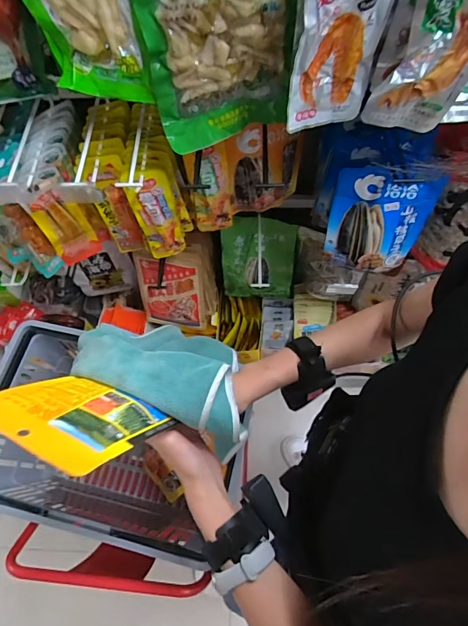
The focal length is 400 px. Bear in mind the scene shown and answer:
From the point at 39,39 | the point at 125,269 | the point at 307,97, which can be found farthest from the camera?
the point at 125,269

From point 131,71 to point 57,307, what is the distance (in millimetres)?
907

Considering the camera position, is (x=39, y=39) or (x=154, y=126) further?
(x=154, y=126)

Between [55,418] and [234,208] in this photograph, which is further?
[234,208]

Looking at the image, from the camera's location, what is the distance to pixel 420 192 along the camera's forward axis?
0.616 meters

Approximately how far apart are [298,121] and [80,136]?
412 mm

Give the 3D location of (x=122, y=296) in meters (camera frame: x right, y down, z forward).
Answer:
(-0.356, -0.053, 1.286)

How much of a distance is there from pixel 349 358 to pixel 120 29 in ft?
1.564

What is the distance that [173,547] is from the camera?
562 mm

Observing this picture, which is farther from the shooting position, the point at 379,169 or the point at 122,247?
the point at 122,247

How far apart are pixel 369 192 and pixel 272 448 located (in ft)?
4.080

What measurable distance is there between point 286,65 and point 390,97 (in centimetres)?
15.3

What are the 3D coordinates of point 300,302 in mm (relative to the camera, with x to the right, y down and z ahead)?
(199, -31, 1210)

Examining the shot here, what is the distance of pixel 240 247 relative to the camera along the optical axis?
3.274 ft

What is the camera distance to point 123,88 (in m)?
0.517

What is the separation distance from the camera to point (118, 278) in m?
1.095

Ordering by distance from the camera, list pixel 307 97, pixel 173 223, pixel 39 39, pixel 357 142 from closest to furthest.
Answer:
pixel 307 97, pixel 39 39, pixel 357 142, pixel 173 223

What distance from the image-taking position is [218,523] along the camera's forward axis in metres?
0.393

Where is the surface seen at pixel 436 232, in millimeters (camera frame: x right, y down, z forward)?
(377, -149, 751)

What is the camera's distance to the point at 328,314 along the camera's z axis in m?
1.221

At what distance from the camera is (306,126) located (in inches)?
18.89

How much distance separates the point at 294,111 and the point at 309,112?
0.021 m

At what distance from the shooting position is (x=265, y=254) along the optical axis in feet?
3.339
